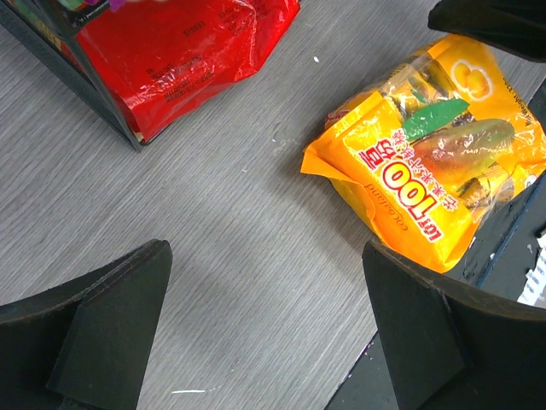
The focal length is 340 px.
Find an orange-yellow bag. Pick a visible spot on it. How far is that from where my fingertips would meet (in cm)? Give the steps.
Where the fingertips would meet: pixel (266, 248), depth ≈ 14.9 cm
Orange-yellow bag: pixel (442, 141), depth ≈ 23.6 cm
Forward = object depth - fingertip depth = 23.6 - 14.9 = 8.7 cm
Right of the fingertips ≈ 12.3 cm
Down from the fingertips ≈ -6.5 cm
Distance = √(forward² + right² + down²) = √(8.7² + 12.3² + (-6.5)²) = 16.4 cm
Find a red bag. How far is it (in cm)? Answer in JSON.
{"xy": [164, 55], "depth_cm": 18.1}
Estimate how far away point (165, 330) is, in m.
0.241
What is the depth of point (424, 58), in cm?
23.5
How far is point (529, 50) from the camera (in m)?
0.218
